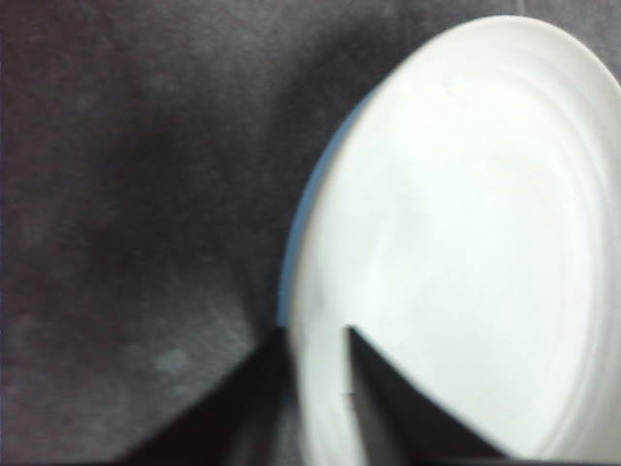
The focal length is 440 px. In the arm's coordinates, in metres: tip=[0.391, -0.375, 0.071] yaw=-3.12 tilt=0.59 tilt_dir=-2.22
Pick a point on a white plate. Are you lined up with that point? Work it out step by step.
White plate: at (460, 238)
Going straight down, the gripper lands at: (309, 335)
Offset right in the image: about 0.068 m
Offset up in the image: about 0.032 m
Image right, in the arm's axes = (cos(yaw), sin(yaw)) = (cos(-3.12), sin(-3.12)) = (-1.000, -0.022)
Image up, in the arm's axes = (-sin(yaw), cos(yaw)) = (0.022, -1.000)
Move = offset right * image right + offset up * image up = 0.068 * (-1.000, -0.022) + 0.032 * (0.022, -1.000) = (-0.067, -0.033) m
Goal = tip + move = (0.391, -0.375) + (-0.067, -0.033) = (0.324, -0.408) m
Distance to move = sqrt((-0.067)^2 + (-0.033)^2) = 0.075 m
Lined up (within 0.02 m)? 0.075 >= 0.02, so no
